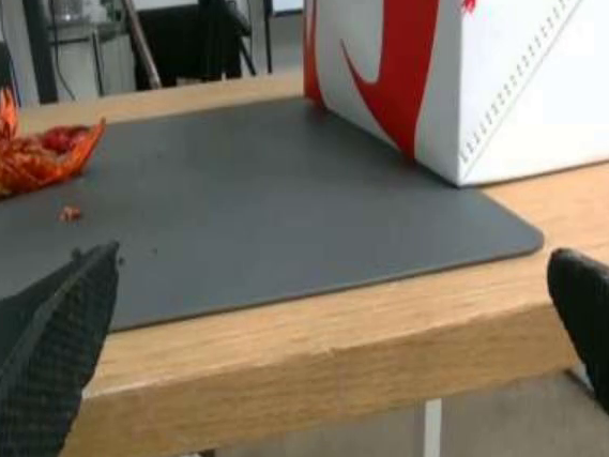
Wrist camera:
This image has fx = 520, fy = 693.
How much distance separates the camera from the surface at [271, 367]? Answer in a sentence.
That's 16.4 cm.

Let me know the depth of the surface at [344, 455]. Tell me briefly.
Roughly 139.6 cm.

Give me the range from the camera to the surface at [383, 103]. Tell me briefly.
Roughly 33.5 cm from the viewpoint.

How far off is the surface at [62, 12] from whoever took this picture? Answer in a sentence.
That's 184.3 cm.

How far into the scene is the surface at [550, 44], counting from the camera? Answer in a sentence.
Its depth is about 27.2 cm.

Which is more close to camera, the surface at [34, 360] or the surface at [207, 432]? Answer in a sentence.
It looks like the surface at [34, 360] is nearer.

